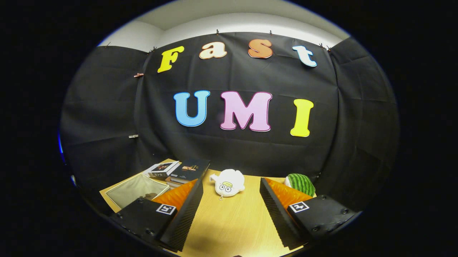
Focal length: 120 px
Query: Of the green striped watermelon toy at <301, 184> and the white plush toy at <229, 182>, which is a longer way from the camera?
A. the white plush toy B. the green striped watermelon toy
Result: A.
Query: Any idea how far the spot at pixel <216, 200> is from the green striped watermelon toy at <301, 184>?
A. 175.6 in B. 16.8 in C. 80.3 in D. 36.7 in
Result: B.
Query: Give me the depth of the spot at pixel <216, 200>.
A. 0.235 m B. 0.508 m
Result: B.
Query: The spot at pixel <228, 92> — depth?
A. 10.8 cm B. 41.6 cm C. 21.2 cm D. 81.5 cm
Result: D.
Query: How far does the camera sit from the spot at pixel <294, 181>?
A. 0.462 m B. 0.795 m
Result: A.
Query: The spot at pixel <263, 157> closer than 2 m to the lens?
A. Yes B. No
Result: A.
